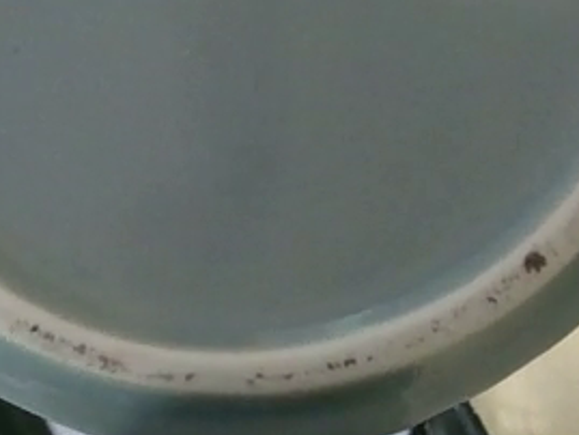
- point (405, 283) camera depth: 0.092 m.
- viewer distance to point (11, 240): 0.090 m.
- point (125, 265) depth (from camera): 0.091 m.
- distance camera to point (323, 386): 0.088 m.
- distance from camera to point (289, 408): 0.088 m.
